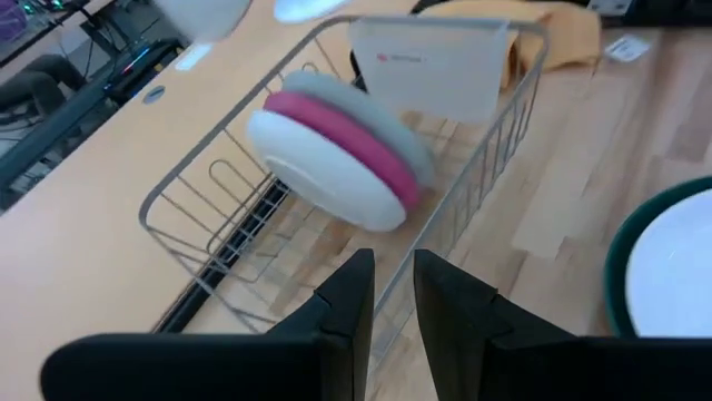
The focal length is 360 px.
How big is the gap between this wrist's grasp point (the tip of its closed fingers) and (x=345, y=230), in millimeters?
360

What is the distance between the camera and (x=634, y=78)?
0.446 metres

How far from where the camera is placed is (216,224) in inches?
22.26

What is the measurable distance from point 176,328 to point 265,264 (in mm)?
137

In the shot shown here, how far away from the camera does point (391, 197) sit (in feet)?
1.089

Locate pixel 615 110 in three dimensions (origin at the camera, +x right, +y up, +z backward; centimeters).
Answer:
(30.9, 11.2, -43.0)

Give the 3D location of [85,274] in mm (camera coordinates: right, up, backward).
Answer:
(-483, -125, -628)

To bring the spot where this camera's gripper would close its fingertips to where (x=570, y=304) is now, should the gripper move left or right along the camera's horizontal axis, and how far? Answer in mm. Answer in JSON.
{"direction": "right", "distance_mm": 184}

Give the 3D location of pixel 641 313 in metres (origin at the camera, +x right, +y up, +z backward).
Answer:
(0.217, -0.084, -0.274)

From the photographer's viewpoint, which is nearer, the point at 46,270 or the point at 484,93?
the point at 484,93

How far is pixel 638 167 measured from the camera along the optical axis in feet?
1.249

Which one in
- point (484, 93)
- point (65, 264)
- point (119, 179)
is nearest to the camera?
point (484, 93)

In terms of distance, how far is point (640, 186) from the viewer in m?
0.368

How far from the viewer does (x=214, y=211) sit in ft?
1.931

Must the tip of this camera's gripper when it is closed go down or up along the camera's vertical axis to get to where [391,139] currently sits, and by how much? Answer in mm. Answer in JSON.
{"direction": "up", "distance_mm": 77}

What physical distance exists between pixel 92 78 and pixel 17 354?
7.074 ft

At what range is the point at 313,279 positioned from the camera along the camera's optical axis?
44.3 centimetres

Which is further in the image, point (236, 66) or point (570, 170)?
point (236, 66)

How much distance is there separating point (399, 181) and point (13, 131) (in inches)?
116.60

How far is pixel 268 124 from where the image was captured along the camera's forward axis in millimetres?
320

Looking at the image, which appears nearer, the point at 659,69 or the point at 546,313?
the point at 546,313

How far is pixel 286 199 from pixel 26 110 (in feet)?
9.215

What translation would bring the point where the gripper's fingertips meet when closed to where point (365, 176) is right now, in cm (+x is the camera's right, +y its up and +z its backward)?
(-0.5, 4.3, -20.4)

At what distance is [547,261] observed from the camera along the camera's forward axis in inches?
14.11

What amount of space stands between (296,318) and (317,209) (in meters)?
0.444

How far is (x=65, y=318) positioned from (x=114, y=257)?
0.113 m

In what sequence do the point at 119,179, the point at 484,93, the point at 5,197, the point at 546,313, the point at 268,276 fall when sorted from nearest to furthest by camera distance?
the point at 546,313 < the point at 484,93 < the point at 268,276 < the point at 119,179 < the point at 5,197
